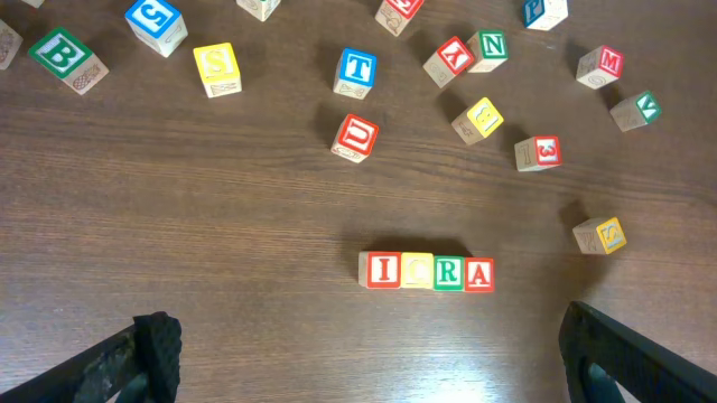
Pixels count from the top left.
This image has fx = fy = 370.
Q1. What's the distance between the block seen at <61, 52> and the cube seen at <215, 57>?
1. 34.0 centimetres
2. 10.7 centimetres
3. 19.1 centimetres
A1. 2. 10.7 centimetres

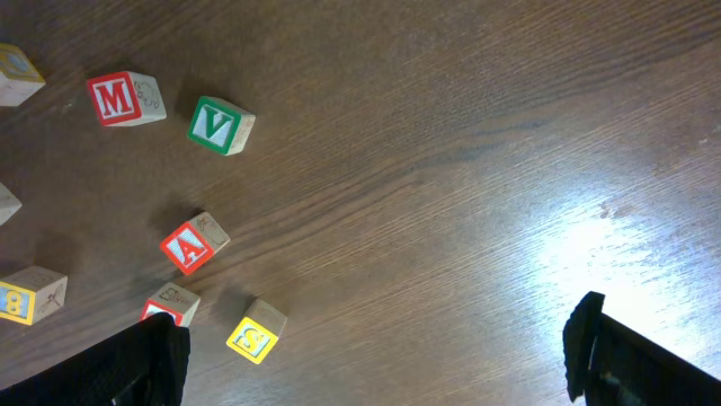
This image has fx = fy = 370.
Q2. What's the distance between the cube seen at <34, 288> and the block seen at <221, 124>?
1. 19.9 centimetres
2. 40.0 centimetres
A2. 1. 19.9 centimetres

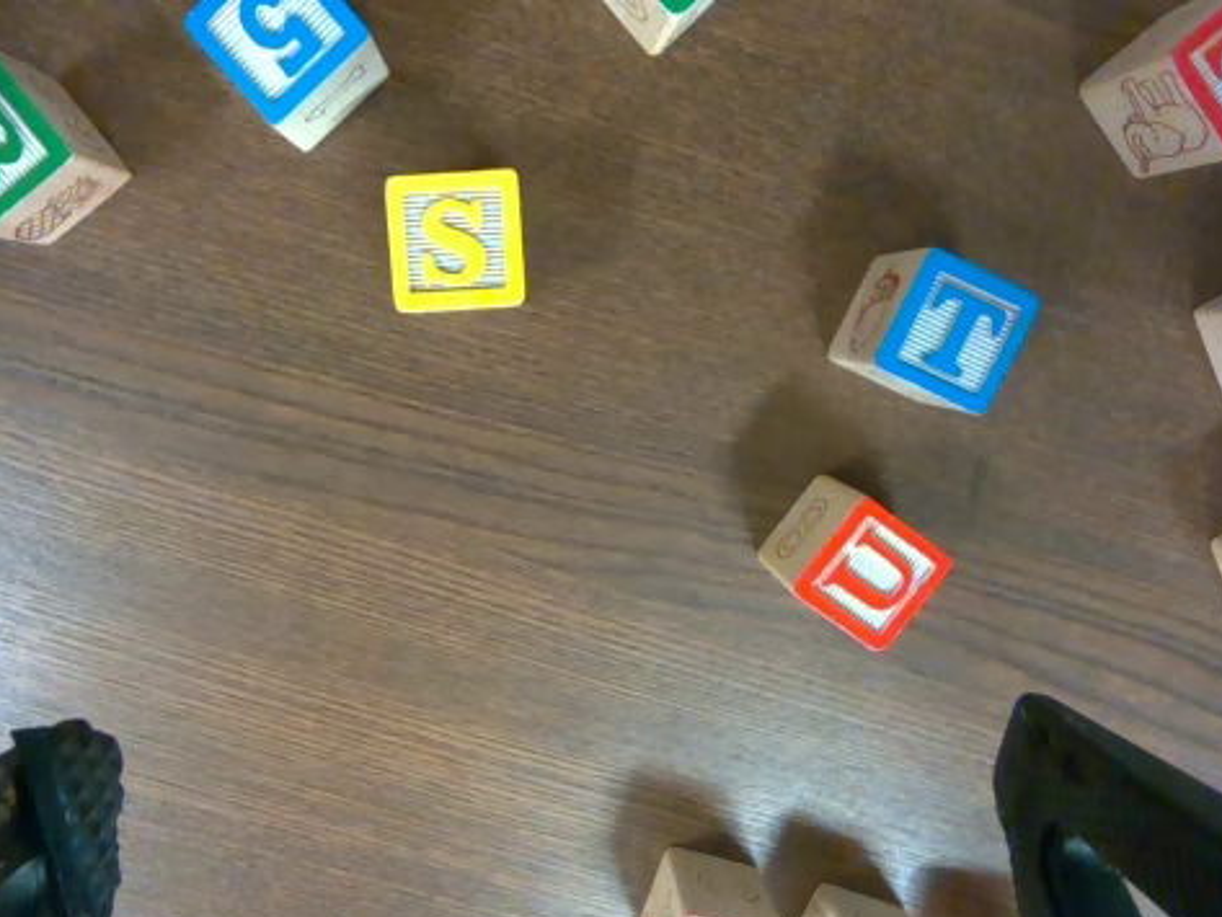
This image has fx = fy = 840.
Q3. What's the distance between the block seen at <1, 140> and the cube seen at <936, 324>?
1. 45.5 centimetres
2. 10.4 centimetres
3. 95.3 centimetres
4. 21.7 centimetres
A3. 4. 21.7 centimetres

